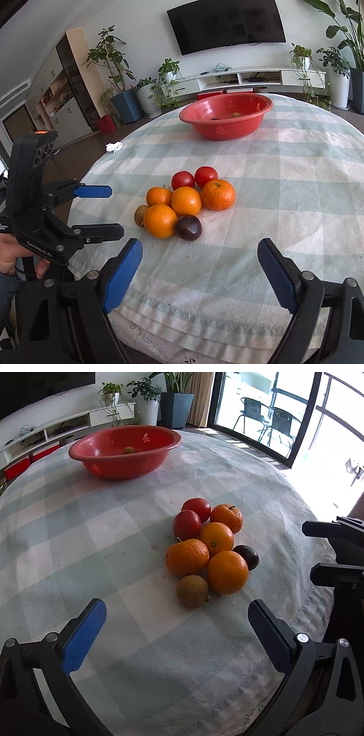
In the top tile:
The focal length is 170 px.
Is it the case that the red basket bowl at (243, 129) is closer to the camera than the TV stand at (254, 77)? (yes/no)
yes
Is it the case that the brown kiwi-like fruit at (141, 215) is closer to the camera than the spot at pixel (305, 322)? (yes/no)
no
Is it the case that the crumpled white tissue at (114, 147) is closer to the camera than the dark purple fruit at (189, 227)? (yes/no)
no
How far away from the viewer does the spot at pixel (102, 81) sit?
259.6 cm
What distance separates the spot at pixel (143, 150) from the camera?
39.7 cm
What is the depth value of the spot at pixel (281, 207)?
17.2 cm
